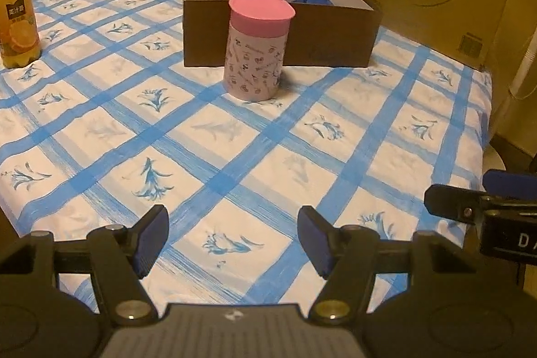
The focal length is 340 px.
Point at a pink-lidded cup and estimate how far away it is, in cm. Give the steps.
Position in the image: (259, 48)
Opposite edges: (226, 45), (284, 50)
Span in the image = sqrt((284 - 226)^2 + (50 - 45)^2) = 58 px
Actual span: about 7.9 cm
Depth = focal length * actual span / span in the image = 340 * 7.9 / 58 = 46.3 cm
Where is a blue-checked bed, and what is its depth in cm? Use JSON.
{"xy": [197, 137], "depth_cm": 42.1}
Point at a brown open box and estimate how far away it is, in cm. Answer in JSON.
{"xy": [327, 39], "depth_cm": 53.2}
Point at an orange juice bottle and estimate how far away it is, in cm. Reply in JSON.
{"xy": [10, 0], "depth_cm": 45.1}
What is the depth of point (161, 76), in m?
0.52
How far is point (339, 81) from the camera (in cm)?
53.3
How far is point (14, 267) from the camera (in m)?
0.07
